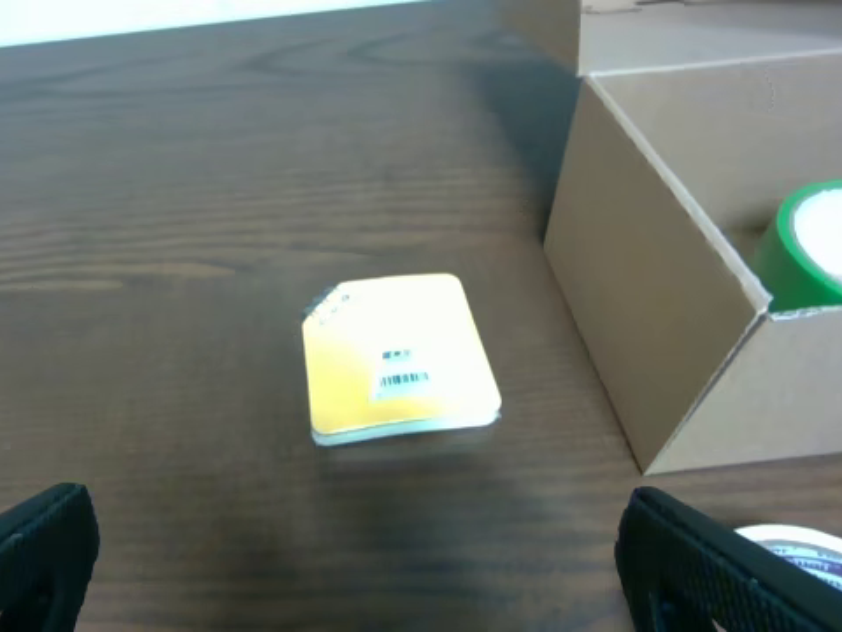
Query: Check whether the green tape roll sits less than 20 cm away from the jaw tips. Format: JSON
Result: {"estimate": false}
